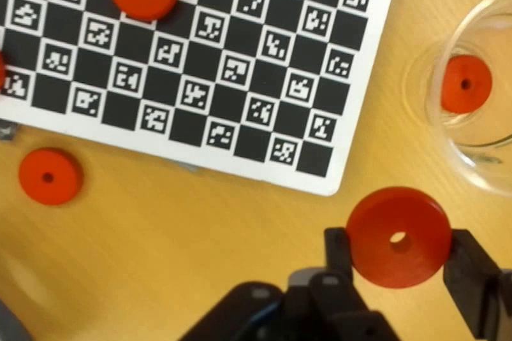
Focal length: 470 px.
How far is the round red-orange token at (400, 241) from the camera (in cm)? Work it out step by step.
Real span ≈ 3.5 cm
Edges: (390, 188), (409, 286)
Apparent span = √((409 − 390)² + (286 − 188)²) = 100 px
Distance from the camera = focal length × real span / apparent span = 470 × 3.5 / 100 = 16.4 cm
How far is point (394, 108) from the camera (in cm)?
31.2
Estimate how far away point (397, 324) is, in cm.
35.5
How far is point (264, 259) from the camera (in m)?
0.332
